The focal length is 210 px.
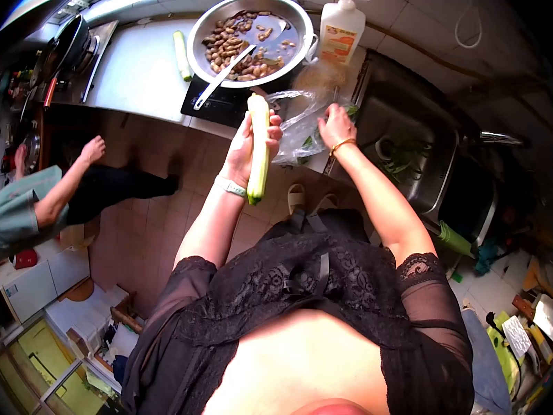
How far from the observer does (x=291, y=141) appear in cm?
58.5

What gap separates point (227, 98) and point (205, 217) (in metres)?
0.37

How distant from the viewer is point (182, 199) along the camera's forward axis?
5.000 ft

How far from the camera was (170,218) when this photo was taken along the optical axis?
159.9cm

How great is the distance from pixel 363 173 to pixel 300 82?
0.972ft

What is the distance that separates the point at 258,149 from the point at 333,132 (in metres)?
0.18

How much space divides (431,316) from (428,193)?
611mm

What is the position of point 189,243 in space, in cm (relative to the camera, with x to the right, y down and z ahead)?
(-16.5, 6.6, 37.6)

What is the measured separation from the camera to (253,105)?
37.9 cm

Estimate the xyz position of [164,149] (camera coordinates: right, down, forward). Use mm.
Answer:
(-791, -427, 1329)

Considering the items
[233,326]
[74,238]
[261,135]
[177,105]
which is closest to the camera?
[233,326]

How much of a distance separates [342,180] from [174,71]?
643 mm

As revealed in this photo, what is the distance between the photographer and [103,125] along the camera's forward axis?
112.7cm

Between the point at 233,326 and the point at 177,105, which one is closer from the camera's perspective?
the point at 233,326

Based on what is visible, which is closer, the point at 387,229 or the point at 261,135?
the point at 387,229

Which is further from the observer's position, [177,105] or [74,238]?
[74,238]

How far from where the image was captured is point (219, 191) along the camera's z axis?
0.38 metres

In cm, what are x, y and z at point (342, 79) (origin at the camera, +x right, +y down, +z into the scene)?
(18.6, -35.4, 48.9)

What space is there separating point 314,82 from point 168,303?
22.15 inches

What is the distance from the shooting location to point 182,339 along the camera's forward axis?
0.596ft

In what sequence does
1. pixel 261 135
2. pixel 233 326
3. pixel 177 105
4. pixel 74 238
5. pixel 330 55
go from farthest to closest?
pixel 74 238, pixel 177 105, pixel 330 55, pixel 261 135, pixel 233 326

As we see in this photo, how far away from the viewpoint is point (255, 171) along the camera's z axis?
1.226ft

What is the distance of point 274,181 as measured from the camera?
4.445 feet
